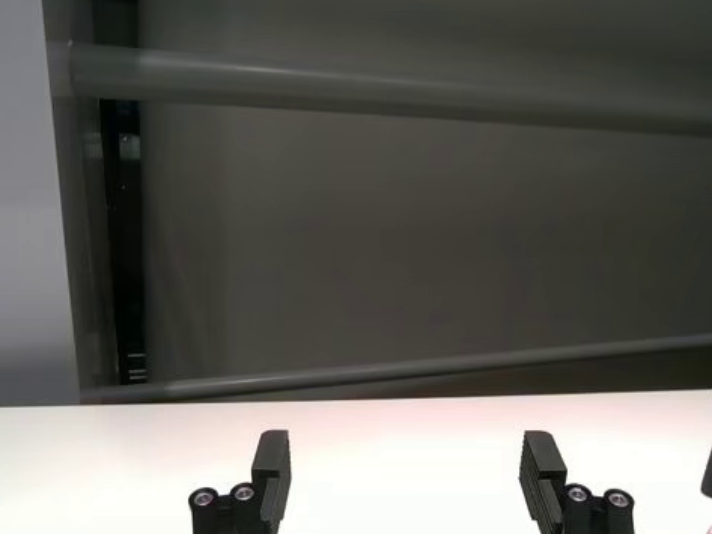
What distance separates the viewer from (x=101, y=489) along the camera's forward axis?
1.147 feet

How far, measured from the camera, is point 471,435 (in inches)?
16.94

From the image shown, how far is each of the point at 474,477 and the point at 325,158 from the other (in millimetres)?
563

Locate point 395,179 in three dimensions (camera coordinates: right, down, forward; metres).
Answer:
(0.059, -0.130, 0.887)

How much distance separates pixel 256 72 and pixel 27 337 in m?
0.32

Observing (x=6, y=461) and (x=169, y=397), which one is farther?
(x=169, y=397)

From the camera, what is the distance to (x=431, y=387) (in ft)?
3.36

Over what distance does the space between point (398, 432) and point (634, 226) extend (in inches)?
31.64

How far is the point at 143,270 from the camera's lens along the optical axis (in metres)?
0.86

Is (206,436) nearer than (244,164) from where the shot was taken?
Yes

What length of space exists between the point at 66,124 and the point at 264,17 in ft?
1.20

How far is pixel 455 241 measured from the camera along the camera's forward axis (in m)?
0.95

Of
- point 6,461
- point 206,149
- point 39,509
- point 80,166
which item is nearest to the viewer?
point 39,509

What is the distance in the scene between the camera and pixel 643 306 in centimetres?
112.1

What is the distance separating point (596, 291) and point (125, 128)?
833 mm

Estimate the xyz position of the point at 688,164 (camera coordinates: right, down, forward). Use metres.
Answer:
(0.598, -0.184, 1.039)

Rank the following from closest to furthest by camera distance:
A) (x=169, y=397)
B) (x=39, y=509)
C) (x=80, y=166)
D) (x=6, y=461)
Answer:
1. (x=39, y=509)
2. (x=6, y=461)
3. (x=80, y=166)
4. (x=169, y=397)

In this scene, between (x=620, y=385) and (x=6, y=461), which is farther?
(x=620, y=385)

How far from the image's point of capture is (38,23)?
400 mm

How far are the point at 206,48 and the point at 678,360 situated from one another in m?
1.06

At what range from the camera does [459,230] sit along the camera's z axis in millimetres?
947

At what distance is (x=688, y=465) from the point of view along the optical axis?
408mm

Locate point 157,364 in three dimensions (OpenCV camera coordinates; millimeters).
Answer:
(-302, 150, 904)
